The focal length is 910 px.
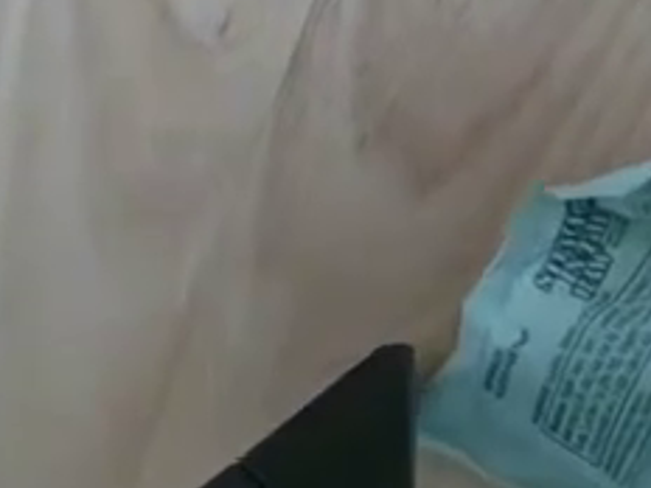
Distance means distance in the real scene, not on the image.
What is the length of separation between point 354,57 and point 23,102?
0.135 feet

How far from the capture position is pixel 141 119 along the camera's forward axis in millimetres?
115

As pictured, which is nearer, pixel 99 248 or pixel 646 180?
pixel 646 180

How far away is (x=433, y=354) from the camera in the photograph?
11.3 cm

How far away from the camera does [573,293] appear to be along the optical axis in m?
0.099

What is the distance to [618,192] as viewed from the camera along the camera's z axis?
96mm

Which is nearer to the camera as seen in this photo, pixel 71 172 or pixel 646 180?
pixel 646 180

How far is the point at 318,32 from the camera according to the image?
110mm

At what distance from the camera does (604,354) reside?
9.8 centimetres

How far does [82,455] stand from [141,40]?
5.3 centimetres

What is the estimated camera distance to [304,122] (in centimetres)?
11.2

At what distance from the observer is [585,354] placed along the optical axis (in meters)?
0.099

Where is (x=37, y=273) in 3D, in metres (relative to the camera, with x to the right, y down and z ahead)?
(-0.035, 0.004, 0.120)

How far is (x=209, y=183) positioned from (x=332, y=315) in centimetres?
2.2

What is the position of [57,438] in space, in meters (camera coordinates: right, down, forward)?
(-0.033, 0.025, 0.122)

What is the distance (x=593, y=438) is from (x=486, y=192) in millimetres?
32

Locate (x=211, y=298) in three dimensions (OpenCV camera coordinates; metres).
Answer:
(-0.014, 0.007, 0.116)

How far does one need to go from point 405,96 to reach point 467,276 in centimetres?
2.3

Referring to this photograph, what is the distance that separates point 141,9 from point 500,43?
4.4 cm

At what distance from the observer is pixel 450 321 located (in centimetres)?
11.2
